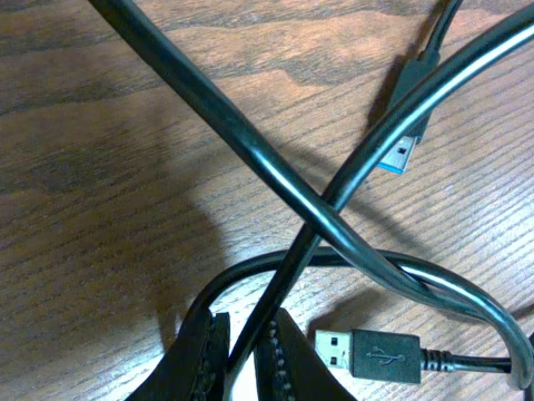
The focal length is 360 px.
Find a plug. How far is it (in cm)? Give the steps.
Location: (379, 355)
Edges: (366, 377), (371, 331)
Size in pixels = √((371 − 366)² + (377 − 331)²) = 46 px
Physical size ≈ 1.6 cm
Depth = focal length × physical size / size in pixels = 360 × 1.6 / 46 = 12.5 cm
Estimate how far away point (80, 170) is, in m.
0.098
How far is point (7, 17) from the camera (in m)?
0.091
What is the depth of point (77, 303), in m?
0.100
